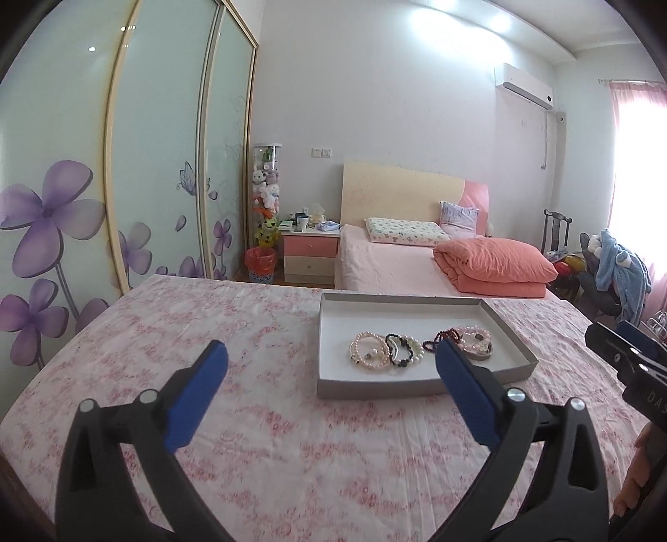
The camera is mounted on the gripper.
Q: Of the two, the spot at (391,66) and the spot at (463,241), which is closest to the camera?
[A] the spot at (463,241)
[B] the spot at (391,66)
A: [A] the spot at (463,241)
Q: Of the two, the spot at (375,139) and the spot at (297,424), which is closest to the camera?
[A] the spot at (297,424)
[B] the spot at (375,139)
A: [A] the spot at (297,424)
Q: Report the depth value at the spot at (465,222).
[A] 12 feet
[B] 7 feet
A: [B] 7 feet
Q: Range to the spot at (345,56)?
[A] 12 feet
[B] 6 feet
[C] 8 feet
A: [B] 6 feet
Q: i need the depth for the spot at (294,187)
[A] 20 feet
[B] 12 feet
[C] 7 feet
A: [C] 7 feet
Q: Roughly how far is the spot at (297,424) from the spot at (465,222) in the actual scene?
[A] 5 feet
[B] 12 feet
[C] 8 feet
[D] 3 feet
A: [C] 8 feet
